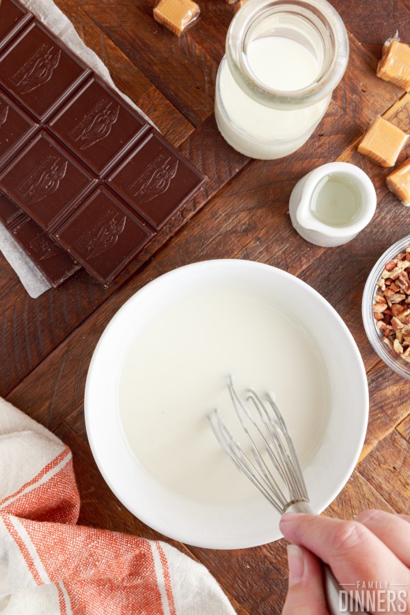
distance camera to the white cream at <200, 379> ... 41 centimetres.
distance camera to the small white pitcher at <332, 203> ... 43 centimetres.
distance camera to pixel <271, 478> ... 41 centimetres.
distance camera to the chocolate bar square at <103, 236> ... 43 centimetres.
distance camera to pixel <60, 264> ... 43 centimetres.
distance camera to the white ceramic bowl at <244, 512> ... 40 centimetres.
